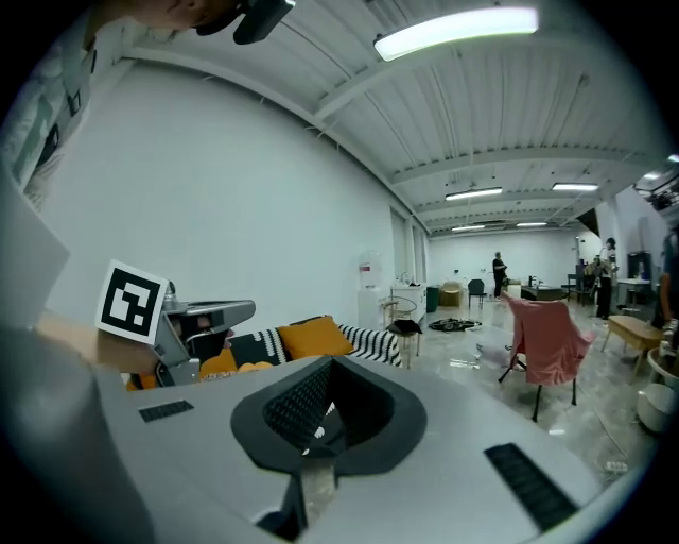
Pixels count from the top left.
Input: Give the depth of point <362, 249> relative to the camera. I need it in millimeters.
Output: 2098 mm.
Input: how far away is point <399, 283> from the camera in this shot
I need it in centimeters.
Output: 300.0 cm.
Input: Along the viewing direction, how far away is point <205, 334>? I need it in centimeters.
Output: 14.6 cm.
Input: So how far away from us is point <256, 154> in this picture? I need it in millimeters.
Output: 1013 mm.
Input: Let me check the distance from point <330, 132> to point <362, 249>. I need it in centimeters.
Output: 146.3 cm.
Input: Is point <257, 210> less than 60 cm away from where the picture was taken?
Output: No.
